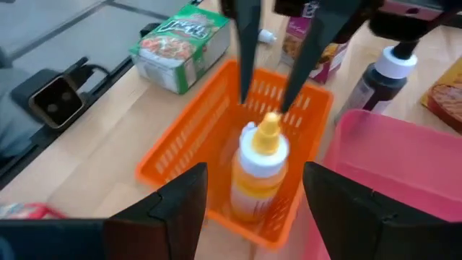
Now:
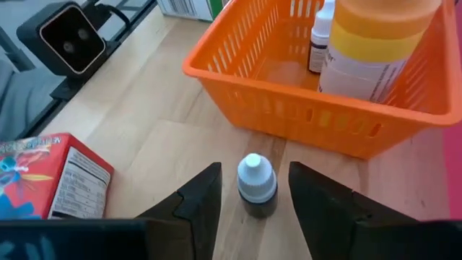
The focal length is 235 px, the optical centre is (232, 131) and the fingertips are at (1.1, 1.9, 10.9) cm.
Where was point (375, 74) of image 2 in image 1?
[252, 203]
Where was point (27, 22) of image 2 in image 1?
[20, 86]
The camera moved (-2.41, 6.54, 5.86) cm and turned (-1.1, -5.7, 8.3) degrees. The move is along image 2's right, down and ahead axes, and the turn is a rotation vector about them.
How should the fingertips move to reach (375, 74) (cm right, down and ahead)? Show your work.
In image 1: (252, 203)
Lens distortion: small
Without the rotation = (252, 203) rotated by (1.1, 5.7, -8.3) degrees = (286, 194)
Parallax in y = 194 - 74 = 120 px
Pixels from centre = 194 - 131 = 63 px
Depth = (focal length * move down - pixels from centre * move ahead) / parallax = (235 * 6.54 - 63 * 5.86) / 120 = (1536.9 - 369.18) / 120 = 1167.72 / 120 = 9.7 cm
Right of the camera = (x - centre x) * depth / focal length = (375 - 232) * 9.7 / 235 = 5.9 cm
Down from the camera = (y - centre y) * depth / focal length = (74 - 131) * 9.7 / 235 = -2.4 cm
From the fingertips = (right, down, depth) - fingertips = (5.9, -2.4, 9.7) - (1.1, 1.9, 10.9) = (4.8, -4.3, -1.2) cm
Between the fingers? no
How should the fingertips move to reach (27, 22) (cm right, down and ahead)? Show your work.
In image 1: (20, 86)
Lens distortion: small
Without the rotation = (20, 86) rotated by (1.1, 5.7, -8.3) degrees = (54, 112)
Parallax in y = 112 - 22 = 90 px
Pixels from centre = 112 - 131 = -19 px
Depth = (focal length * move down - pixels from centre * move ahead) / parallax = (235 * 6.54 - (-19) * 5.86) / 90 = (1536.9 - (-111.34)) / 90 = 1648.24 / 90 = 18.3 cm
Right of the camera ≈ -16.2 cm
Down from the camera ≈ -8.6 cm
From the fingertips = (right, down, depth) - fingertips = (-16.2, -8.6, 18.3) - (1.1, 1.9, 10.9) = (-17.3, -10.5, 7.4) cm
Between the fingers? no
